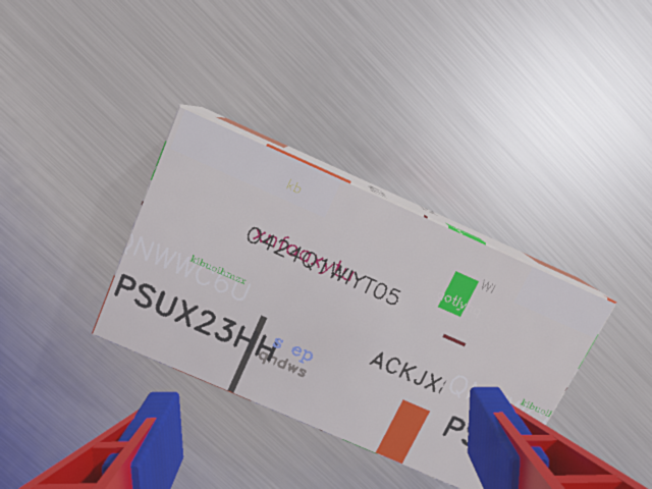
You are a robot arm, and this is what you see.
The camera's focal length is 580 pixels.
Can you measure the spot at pixel (114, 127) to the box at (338, 299)? [centimeters] Answer: 12.2cm.
What's the 3D distance the spot at pixel (371, 30) to the spot at pixel (378, 389)? [centimeters] Answer: 14.6cm.
Please verify whether the lens is less than 10cm from the spot at pixel (378, 389). Yes or no? Answer: No.
Say the depth of the box at (338, 299). [centimeters] Answer: 22.0cm.
Compute the depth of the spot at pixel (371, 30) in camera coordinates. [centimeters] Answer: 23.6cm.
Distance of the spot at pixel (404, 65) from the lens? [centimeters] Answer: 23.9cm.
